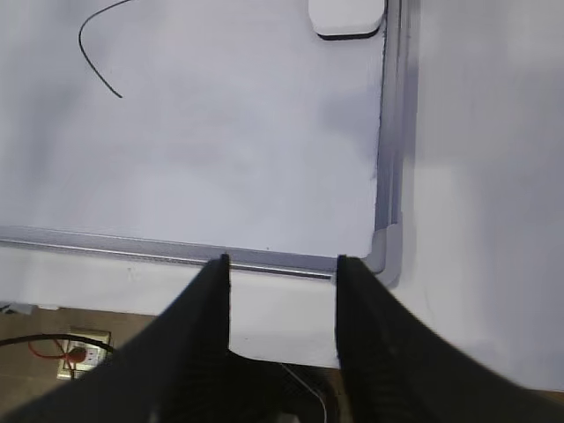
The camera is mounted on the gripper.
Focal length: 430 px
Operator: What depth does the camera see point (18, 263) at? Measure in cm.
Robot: 37.6
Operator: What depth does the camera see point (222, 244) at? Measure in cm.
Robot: 35.1
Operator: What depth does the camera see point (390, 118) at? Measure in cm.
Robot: 35.6
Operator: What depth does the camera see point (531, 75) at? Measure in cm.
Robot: 35.5
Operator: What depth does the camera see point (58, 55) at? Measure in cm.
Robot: 42.3
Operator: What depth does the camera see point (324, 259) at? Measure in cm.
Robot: 33.3
